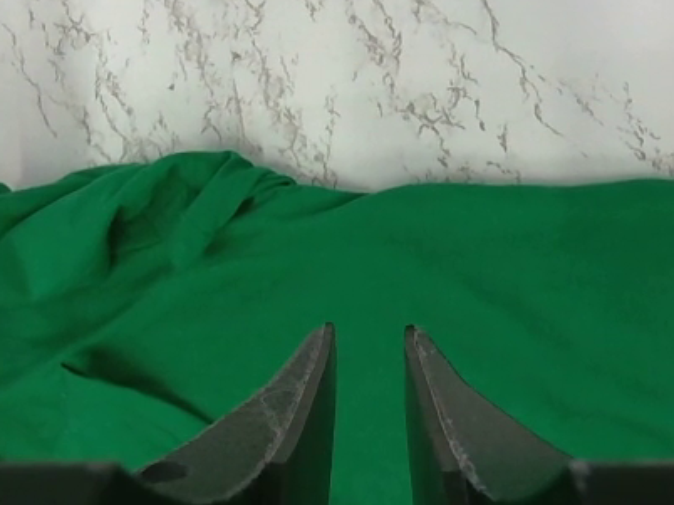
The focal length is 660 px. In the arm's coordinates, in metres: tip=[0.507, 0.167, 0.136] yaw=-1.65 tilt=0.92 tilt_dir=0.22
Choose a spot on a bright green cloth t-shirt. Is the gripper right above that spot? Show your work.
Bright green cloth t-shirt: at (644, 319)
Going straight down, the gripper lands at: (477, 305)
Offset right in the image: about 0.060 m
Offset up in the image: about -0.003 m
Image right, in the arm's axes = (cos(yaw), sin(yaw)) = (cos(-1.65), sin(-1.65)) = (-0.079, -0.997)
Image up, in the arm's axes = (-sin(yaw), cos(yaw)) = (0.997, -0.079)
Move = offset right * image right + offset up * image up = 0.060 * (-0.079, -0.997) + (-0.003) * (0.997, -0.079) = (-0.008, -0.060) m
New position = tip + move = (0.507, 0.167) + (-0.008, -0.060) = (0.499, 0.107) m
Distance to move = sqrt((-0.008)^2 + (-0.060)^2) = 0.061 m
Lined up (within 0.02 m)? 0.061 >= 0.02, so no
